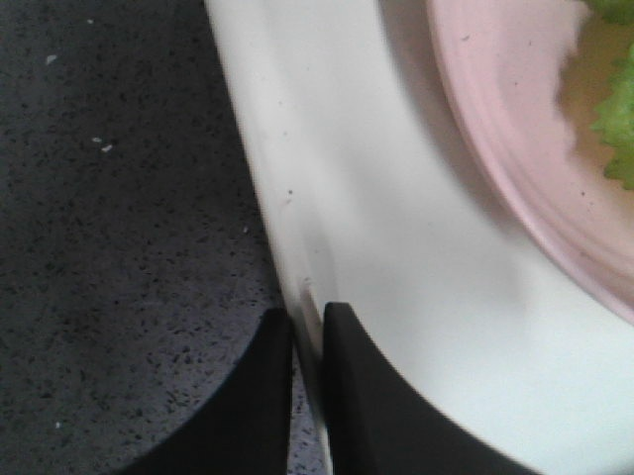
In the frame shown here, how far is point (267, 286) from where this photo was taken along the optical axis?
146 mm

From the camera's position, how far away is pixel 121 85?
157mm

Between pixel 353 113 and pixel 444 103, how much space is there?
1.06 inches

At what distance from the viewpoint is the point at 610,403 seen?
14.7cm

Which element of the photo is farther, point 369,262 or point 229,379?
point 369,262

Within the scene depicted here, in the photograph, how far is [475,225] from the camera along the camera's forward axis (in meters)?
0.146

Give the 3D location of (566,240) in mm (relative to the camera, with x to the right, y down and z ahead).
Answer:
(73, 7, 138)

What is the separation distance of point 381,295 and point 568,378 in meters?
0.063

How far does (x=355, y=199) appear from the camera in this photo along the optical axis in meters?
0.140

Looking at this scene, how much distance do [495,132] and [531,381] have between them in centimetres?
7.4

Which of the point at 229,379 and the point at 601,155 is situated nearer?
the point at 229,379

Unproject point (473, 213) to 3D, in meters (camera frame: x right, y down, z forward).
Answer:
(0.050, -0.001, 0.145)

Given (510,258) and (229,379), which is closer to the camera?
(229,379)

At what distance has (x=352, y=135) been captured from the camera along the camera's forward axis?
0.464 ft

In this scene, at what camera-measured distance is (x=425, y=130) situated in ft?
0.472

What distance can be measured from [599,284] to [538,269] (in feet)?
0.056

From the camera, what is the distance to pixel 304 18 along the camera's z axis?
13.6cm

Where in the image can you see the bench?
(120, 248)
